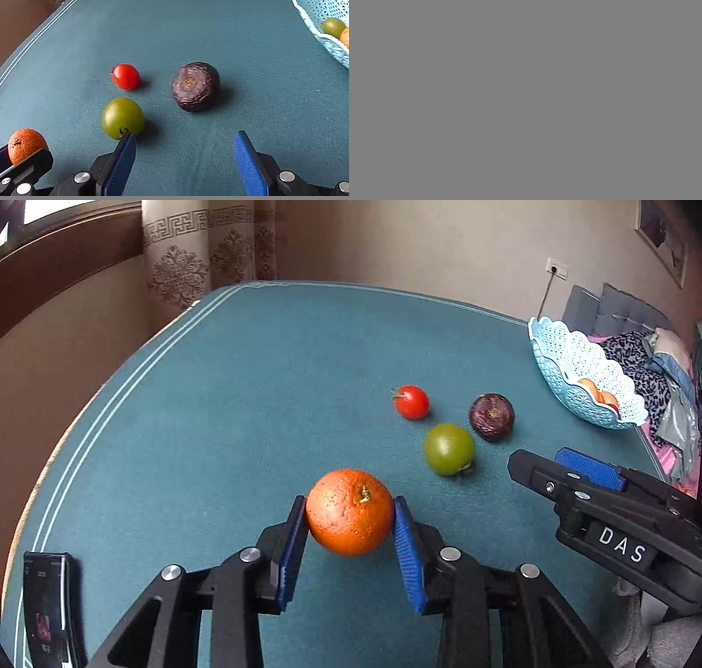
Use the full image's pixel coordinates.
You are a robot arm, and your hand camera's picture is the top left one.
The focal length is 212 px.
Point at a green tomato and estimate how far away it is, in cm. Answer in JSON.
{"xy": [122, 118], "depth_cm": 15.2}
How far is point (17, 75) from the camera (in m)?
0.271
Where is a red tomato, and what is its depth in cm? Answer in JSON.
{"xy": [125, 76], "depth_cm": 19.5}
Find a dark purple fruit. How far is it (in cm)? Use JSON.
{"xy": [195, 86], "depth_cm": 16.8}
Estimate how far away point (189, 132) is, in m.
0.166
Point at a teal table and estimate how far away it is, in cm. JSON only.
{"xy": [198, 175], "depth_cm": 14.1}
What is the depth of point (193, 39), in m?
0.244
